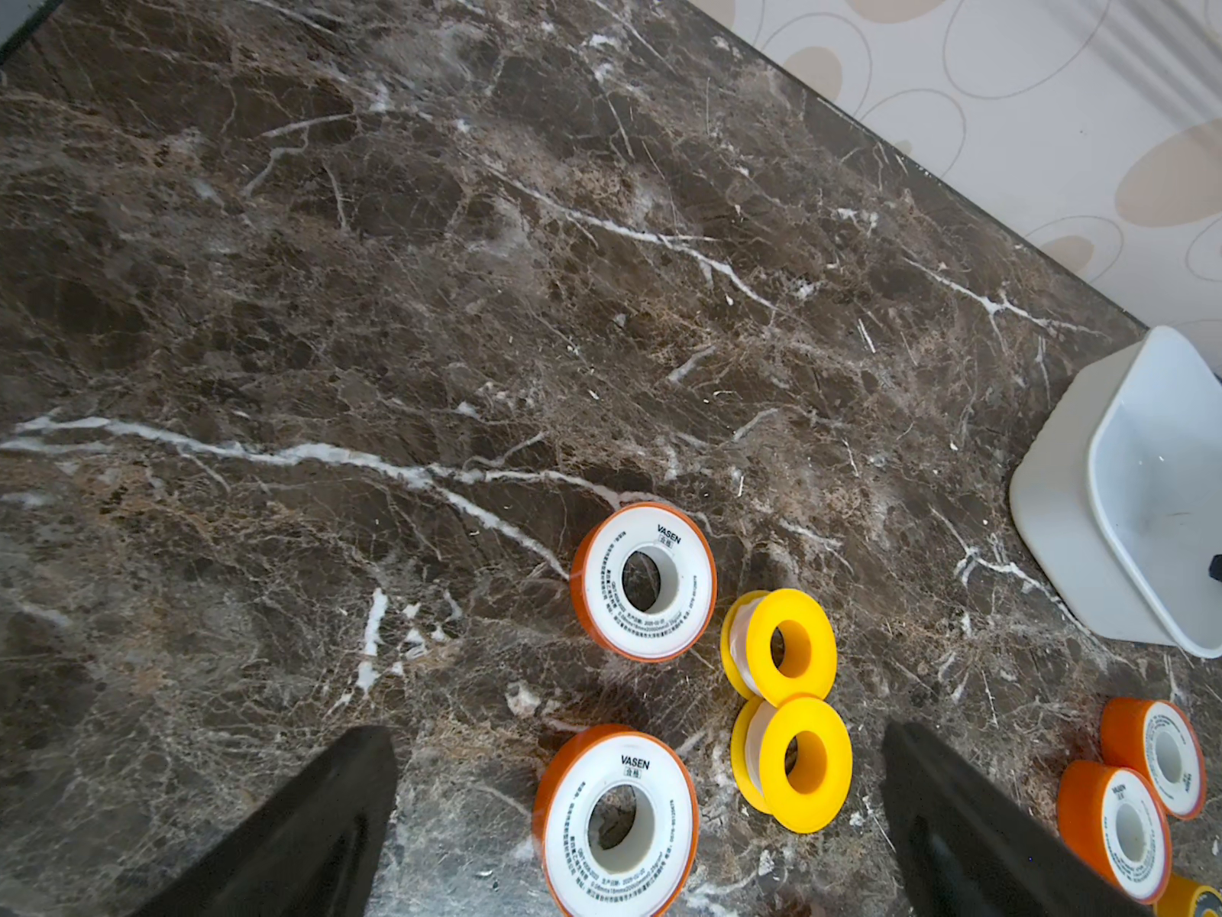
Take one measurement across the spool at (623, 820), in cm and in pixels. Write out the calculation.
Real size ≈ 7.5 cm
Edge pixels: (533, 820), (698, 820)
Size in the image = 698 - 533 = 165 px
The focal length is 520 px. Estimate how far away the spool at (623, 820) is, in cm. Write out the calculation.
Depth = focal length * real size / size in the image = 520 * 7.5 / 165 = 23.6 cm
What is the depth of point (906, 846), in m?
0.087
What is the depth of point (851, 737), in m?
0.299
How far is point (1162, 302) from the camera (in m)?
0.568
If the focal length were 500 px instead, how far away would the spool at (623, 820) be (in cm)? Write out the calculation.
Depth = focal length * real size / size in the image = 500 * 7.5 / 165 = 22.7 cm
